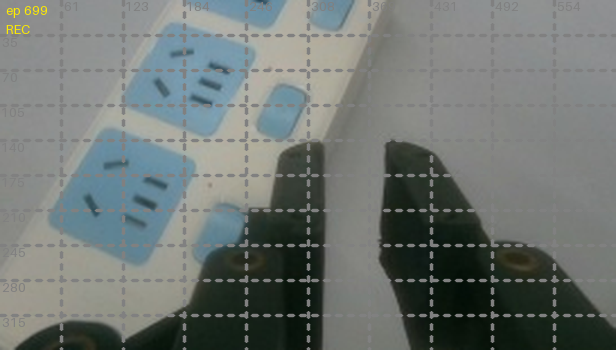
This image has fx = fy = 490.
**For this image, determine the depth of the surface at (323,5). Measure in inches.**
6.5

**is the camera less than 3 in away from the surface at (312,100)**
no

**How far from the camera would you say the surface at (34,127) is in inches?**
7.3

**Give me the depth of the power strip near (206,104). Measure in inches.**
6.1

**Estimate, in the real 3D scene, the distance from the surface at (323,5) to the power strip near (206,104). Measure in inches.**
2.1

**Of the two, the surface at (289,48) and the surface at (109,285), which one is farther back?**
surface at (289,48)

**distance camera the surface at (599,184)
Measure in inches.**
6.7

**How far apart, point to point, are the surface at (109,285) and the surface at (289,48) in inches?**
3.6

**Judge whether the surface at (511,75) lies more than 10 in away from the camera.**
no

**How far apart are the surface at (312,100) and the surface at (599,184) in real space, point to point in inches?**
4.2

